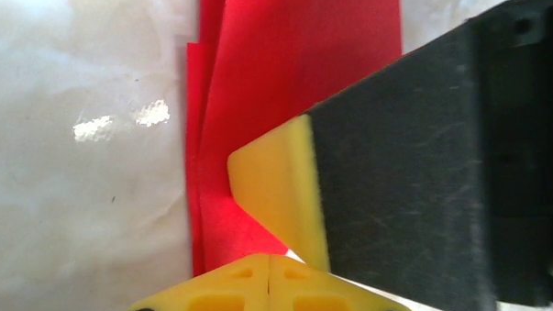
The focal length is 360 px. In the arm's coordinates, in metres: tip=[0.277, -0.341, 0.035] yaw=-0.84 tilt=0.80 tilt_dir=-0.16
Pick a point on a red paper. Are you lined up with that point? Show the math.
Red paper: at (311, 23)
Spot straight below the gripper: (228, 253)
Gap right in the picture ≈ 0.031 m
Gap up in the picture ≈ 0.077 m
Picture right, in the arm's axes = (cos(yaw), sin(yaw)) = (cos(-0.84), sin(-0.84)) = (0.667, -0.745)
Picture up, in the arm's axes = (-sin(yaw), cos(yaw)) = (0.745, 0.667)
Move = gap right × picture right + gap up × picture up = 0.031 × (0.667, -0.745) + 0.077 × (0.745, 0.667) = (0.078, 0.028) m
Goal = tip + move = (0.277, -0.341) + (0.078, 0.028) = (0.355, -0.313) m
Length of the move = √(0.078² + 0.028²) = 0.083 m
Lined up (within 0.02 m)? 0.083 ≥ 0.02, so no
